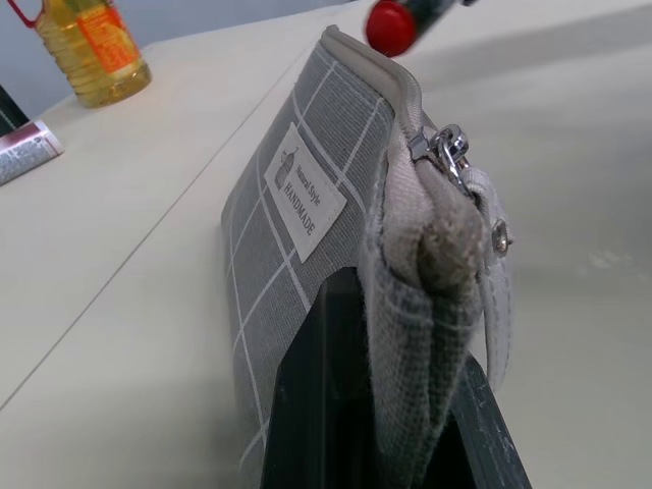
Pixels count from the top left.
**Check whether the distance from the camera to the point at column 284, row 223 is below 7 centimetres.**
No

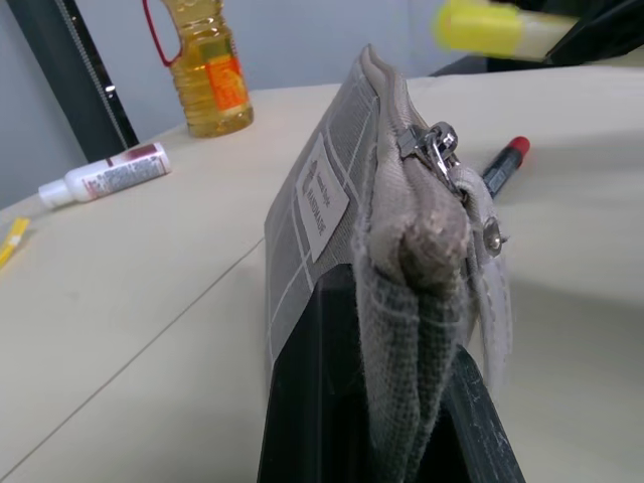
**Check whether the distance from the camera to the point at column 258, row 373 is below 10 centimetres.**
No

